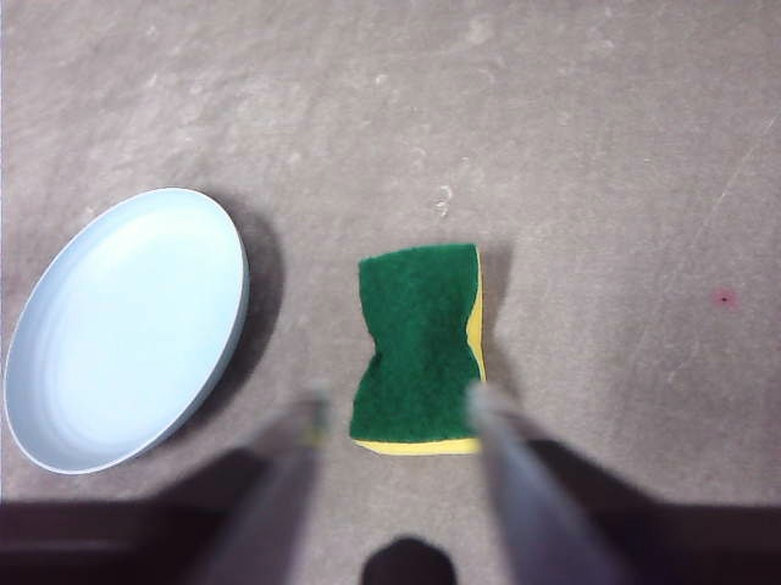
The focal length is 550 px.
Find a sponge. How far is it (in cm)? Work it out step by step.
Location: (421, 293)
Opposite edges: (417, 248), (417, 453)
Apparent span = 453 - 248 = 205 px
Physical span: about 10.3 cm
Depth = focal length * physical span / apparent span = 550 * 10.3 / 205 = 27.6 cm
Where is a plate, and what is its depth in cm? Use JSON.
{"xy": [128, 328], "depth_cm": 38.8}
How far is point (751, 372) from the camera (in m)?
0.239
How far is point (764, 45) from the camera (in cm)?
30.0
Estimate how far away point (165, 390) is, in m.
0.354
